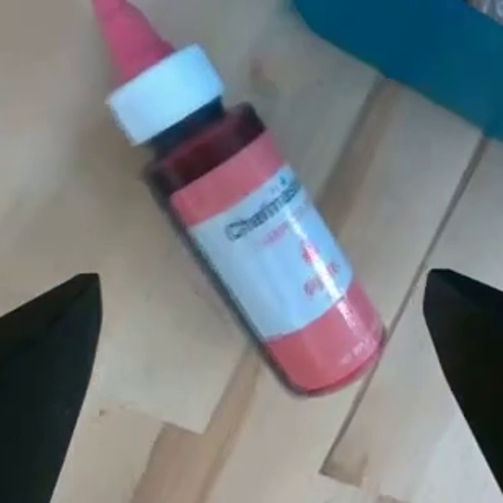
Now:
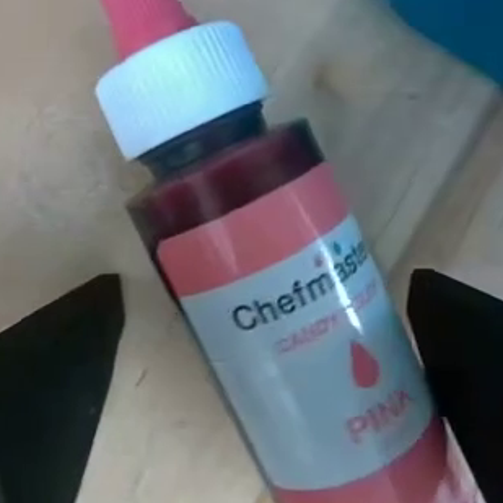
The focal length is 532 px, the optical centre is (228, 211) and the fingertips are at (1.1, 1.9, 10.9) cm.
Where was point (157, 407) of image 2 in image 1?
[167, 312]
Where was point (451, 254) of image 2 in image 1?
[355, 192]
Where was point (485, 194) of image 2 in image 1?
[375, 148]
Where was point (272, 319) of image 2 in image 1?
[249, 231]
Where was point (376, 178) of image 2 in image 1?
[301, 138]
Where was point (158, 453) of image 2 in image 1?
[171, 342]
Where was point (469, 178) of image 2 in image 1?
[363, 138]
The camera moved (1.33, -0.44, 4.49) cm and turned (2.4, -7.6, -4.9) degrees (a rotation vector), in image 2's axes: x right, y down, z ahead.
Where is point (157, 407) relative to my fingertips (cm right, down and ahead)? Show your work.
In image 1: (167, 312)
Lens distortion: small
Without the rotation = (167, 312) rotated by (-2.4, 7.6, 4.9) degrees = (228, 332)
Parallax in y = 332 - 407 = -75 px
Pixels from centre = 332 - 211 = 121 px
Depth = (focal length * move down - pixels from centre * move ahead) / parallax = (532 * (-0.44) - 121 * 4.49) / (-75) = (-234.08 - 543.29) / (-75) = -777.37 / (-75) = 10.4 cm
Right of the camera = (x - centre x) * depth / focal length = (157 - 228) * 10.4 / 532 = -1.4 cm
Down from the camera = (y - centre y) * depth / focal length = (407 - 211) * 10.4 / 532 = 3.8 cm
Offset = (right, down, depth) - fingertips = (-1.4, 3.8, 10.4) - (1.1, 1.9, 10.9) = (-2.5, 1.9, -0.5) cm
If I closed now, would that point be between the fingertips? maybe
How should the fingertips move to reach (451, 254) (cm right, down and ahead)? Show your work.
In image 1: (355, 192)
Lens distortion: small
Without the rotation = (355, 192) rotated by (-2.4, 7.6, 4.9) degrees = (433, 228)
Parallax in y = 228 - 254 = -26 px
Pixels from centre = 228 - 211 = 17 px
Depth = (focal length * move down - pixels from centre * move ahead) / parallax = (532 * (-0.44) - 17 * 4.49) / (-26) = (-234.08 - 76.33) / (-26) = -310.41 / (-26) = 11.9 cm
Right of the camera = (x - centre x) * depth / focal length = (451 - 228) * 11.9 / 532 = 5.0 cm
Down from the camera = (y - centre y) * depth / focal length = (254 - 211) * 11.9 / 532 = 1.0 cm
Offset = (right, down, depth) - fingertips = (5.0, 1.0, 11.9) - (1.1, 1.9, 10.9) = (3.9, -0.9, 1.0) cm
If I closed now, would that point be between the fingertips? maybe
